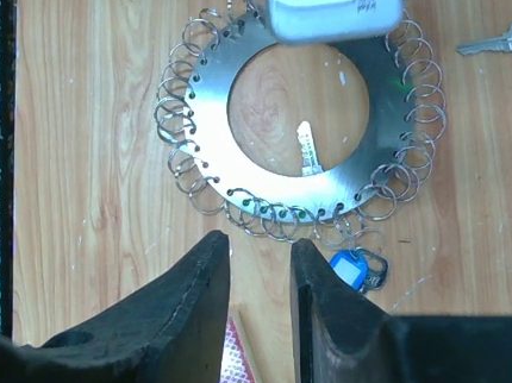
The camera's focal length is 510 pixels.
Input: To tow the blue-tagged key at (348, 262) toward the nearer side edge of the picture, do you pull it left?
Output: no
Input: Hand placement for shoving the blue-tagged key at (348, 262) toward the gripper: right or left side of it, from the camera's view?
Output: right
